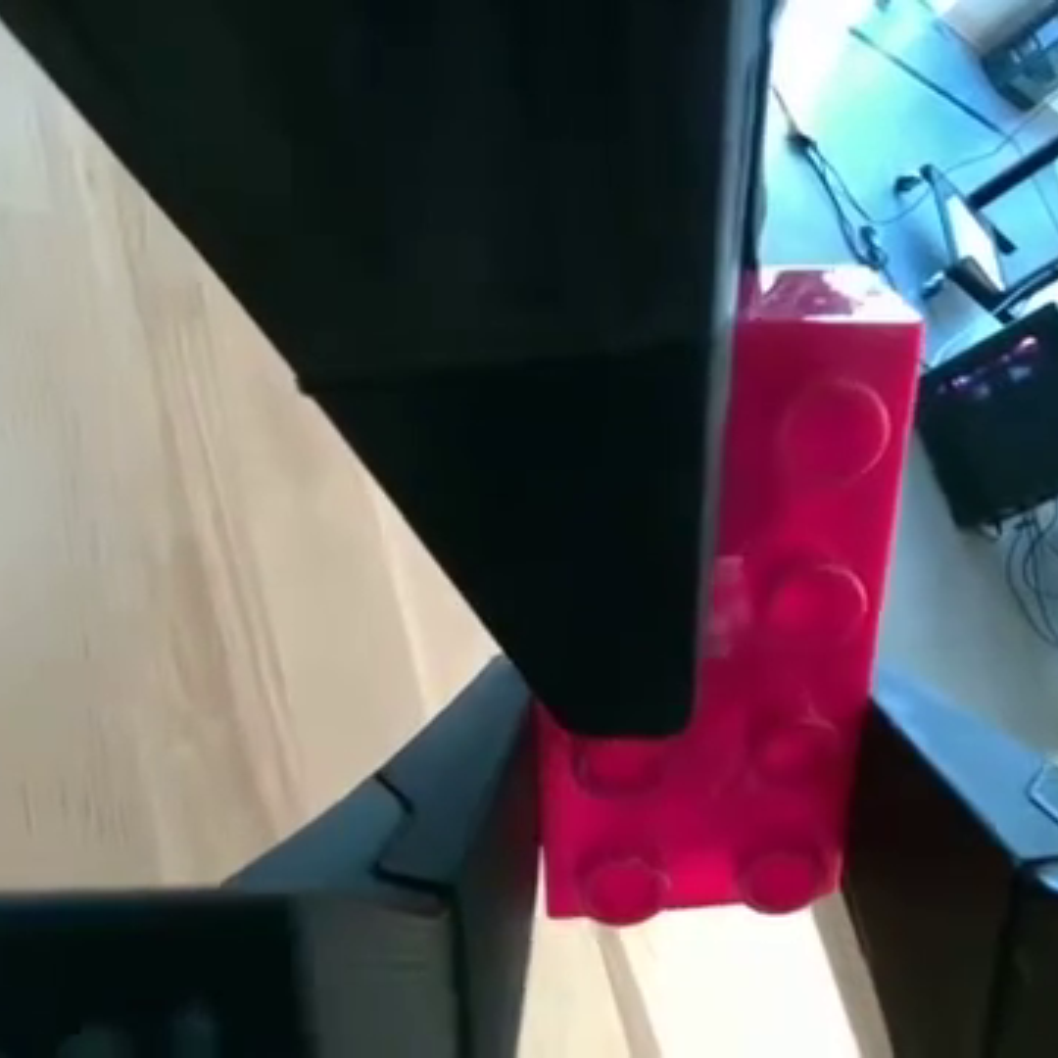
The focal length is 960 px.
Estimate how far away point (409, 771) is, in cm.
7.7
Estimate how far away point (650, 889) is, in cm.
9.4
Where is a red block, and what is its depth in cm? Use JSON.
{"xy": [695, 821], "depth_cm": 9.3}
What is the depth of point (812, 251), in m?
3.060
